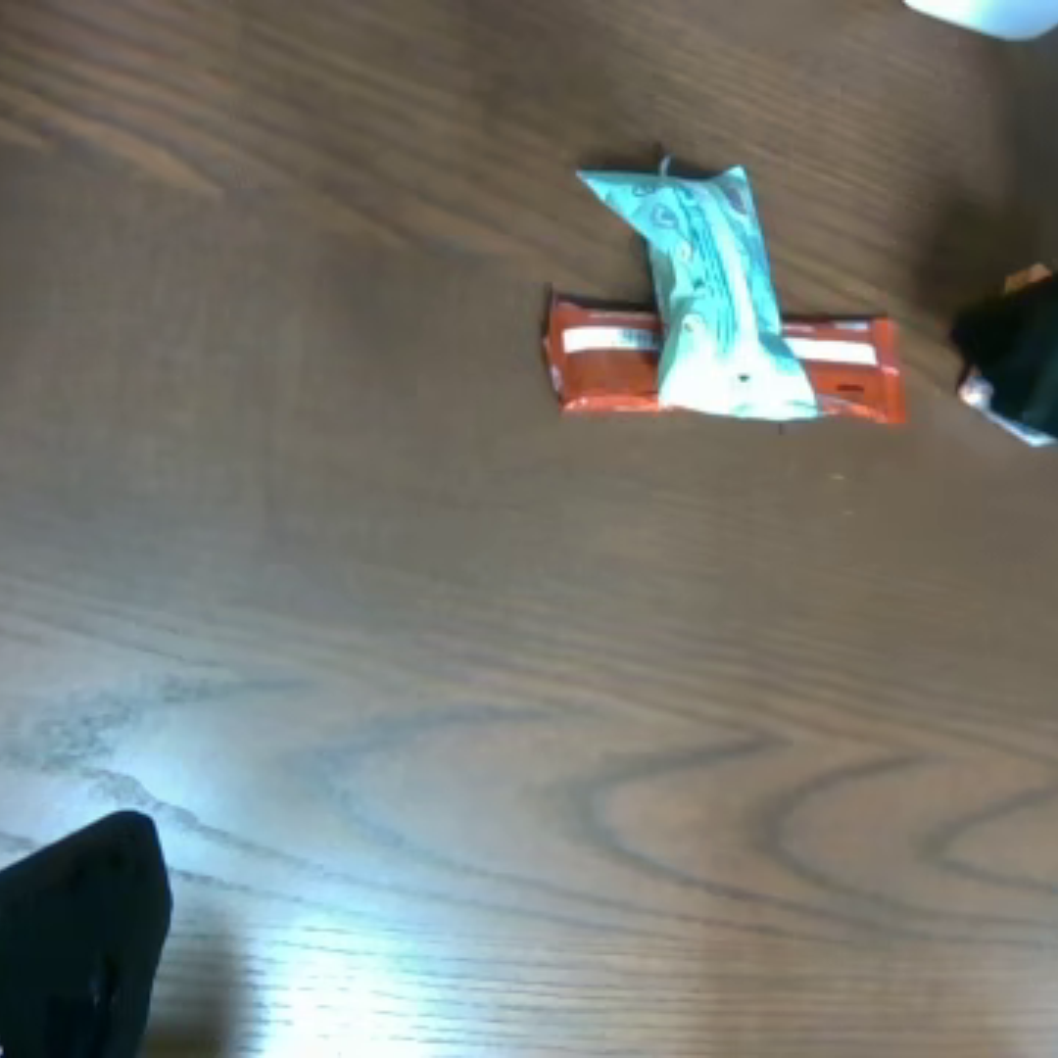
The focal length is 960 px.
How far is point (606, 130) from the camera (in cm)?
42.2
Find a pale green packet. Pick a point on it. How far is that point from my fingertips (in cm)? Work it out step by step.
Where the fingertips would meet: at (602, 869), depth ≈ 9.5 cm
Pale green packet: at (733, 371), depth ≈ 37.6 cm
Forward = object depth − fingertip depth = 37.6 − 9.5 = 28.1 cm
Right of the fingertips ≈ 4.9 cm
Down from the fingertips ≈ -9.7 cm
Straight-line distance = √(forward² + right² + down²) = √(28.1² + 4.9² + (-9.7)²) = 30.1 cm
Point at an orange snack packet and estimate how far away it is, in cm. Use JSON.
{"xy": [601, 339], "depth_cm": 40.8}
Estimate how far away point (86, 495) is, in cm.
35.8
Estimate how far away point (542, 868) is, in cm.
41.6
